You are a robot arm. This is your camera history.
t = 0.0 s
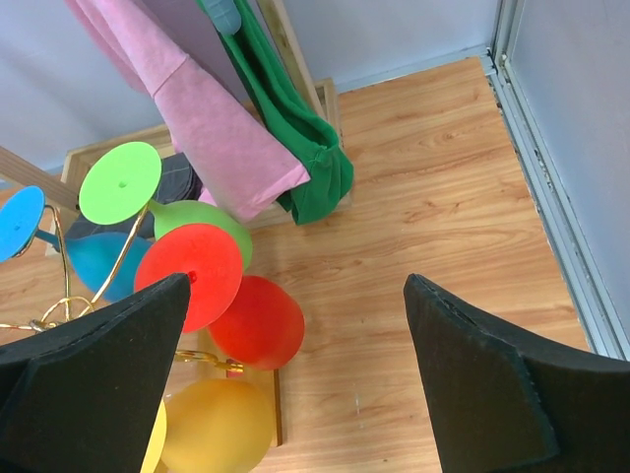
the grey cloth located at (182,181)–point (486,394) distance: 66.5 centimetres.
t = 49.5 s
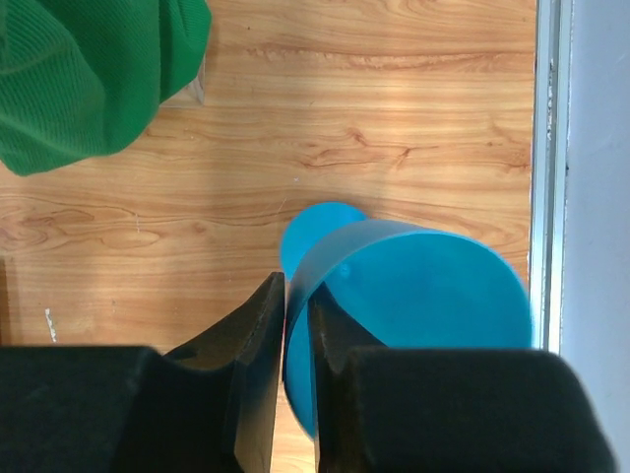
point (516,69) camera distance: 30.0 centimetres.
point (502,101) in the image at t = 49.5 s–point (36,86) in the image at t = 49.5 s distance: 30.5 centimetres.
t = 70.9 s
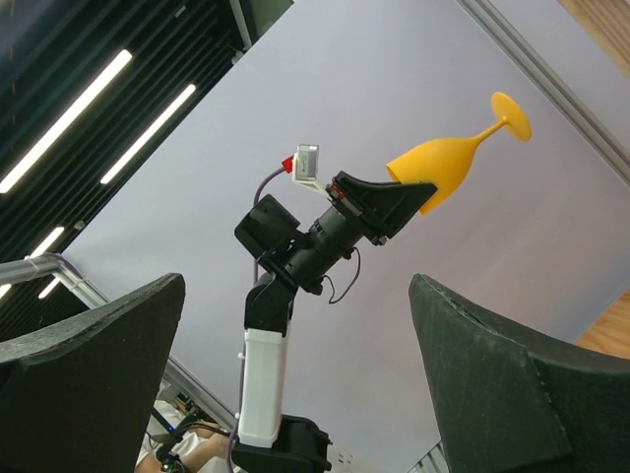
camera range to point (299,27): 80.2 centimetres.
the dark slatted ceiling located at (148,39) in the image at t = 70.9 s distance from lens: 233.5 centimetres.
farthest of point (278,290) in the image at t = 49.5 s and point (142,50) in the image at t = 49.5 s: Point (142,50) in the image at t = 49.5 s.
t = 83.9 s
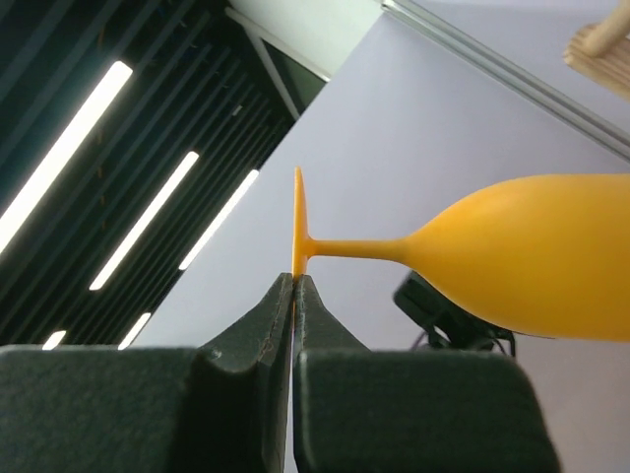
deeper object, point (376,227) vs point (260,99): Point (260,99).
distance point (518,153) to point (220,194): 279.2 centimetres.
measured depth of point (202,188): 300.9 centimetres.
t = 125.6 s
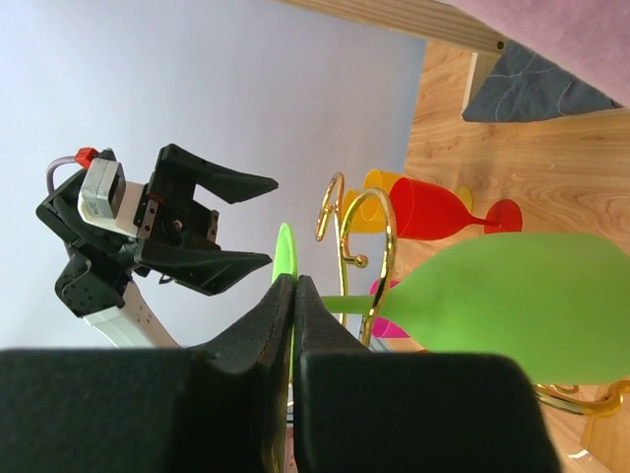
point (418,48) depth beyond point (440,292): 74.5 centimetres.
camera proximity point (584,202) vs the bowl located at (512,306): The bowl located at (512,306).
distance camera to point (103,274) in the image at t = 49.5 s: 29.2 centimetres.
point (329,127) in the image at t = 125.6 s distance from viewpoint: 90.3 centimetres.
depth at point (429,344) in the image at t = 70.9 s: 12.7 centimetres.
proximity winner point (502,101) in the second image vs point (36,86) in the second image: Point (36,86) in the second image.
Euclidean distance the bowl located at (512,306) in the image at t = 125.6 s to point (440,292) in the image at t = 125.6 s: 2.9 centimetres.
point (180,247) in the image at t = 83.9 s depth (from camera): 332.2 centimetres.
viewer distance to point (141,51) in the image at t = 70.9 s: 237.5 centimetres.
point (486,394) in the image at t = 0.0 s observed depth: 8.2 centimetres.
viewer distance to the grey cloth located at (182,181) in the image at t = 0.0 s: 67.8 centimetres.
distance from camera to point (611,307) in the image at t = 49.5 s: 30.4 centimetres.
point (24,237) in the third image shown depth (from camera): 285.9 centimetres.
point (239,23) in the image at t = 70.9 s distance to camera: 287.1 centimetres.
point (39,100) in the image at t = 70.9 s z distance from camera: 201.5 centimetres.
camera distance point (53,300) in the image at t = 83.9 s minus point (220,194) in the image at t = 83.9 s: -87.7 centimetres.
